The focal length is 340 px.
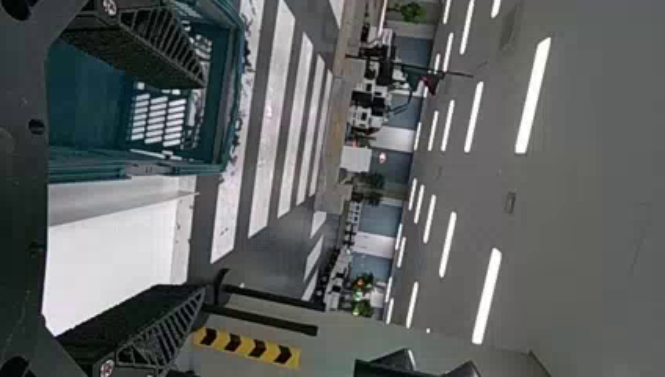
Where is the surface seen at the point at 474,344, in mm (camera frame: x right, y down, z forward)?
(1213, 1351, 2891)

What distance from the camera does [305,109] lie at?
4.612 metres

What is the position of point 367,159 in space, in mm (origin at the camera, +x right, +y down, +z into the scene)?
(932, -730, 9063)

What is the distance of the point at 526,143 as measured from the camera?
12.524 ft

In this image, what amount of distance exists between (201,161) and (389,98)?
10.928 meters

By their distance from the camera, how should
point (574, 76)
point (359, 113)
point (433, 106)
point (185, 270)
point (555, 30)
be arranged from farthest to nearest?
point (433, 106)
point (359, 113)
point (555, 30)
point (574, 76)
point (185, 270)

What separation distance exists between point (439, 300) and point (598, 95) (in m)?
4.574

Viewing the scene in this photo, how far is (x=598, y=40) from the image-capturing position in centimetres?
280.3

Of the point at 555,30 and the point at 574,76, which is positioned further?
the point at 555,30

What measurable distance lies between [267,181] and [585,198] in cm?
281.0

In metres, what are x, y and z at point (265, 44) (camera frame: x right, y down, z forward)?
(-0.567, -1.206, 2.877)

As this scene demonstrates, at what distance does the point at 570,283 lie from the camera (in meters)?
2.569

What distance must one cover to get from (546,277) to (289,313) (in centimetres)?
225.8

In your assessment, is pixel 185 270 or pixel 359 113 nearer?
pixel 185 270

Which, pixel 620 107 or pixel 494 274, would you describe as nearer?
pixel 620 107

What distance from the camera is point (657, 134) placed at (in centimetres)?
200.7

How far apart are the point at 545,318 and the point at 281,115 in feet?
10.179

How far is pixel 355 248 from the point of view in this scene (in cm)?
1567.9

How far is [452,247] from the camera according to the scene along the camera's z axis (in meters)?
6.158

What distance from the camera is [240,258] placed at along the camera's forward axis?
320.3cm

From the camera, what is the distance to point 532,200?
341.6 cm

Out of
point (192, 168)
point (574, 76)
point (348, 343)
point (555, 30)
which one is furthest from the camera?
point (555, 30)

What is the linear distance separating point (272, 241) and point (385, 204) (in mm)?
11563
